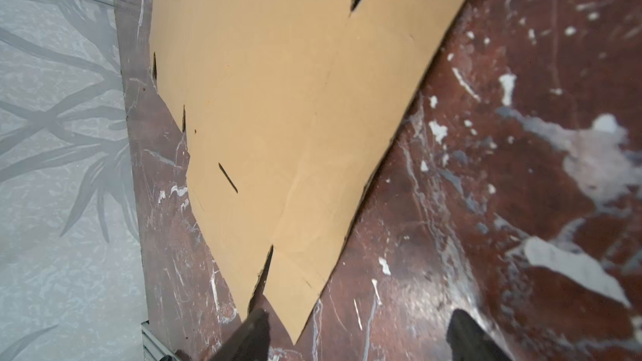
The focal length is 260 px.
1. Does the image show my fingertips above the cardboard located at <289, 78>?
no
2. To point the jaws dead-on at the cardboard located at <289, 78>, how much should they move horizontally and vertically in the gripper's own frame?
left by 41 millimetres and up by 62 millimetres
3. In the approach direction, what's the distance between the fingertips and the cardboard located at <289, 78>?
118 millimetres
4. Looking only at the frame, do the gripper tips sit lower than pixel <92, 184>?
yes
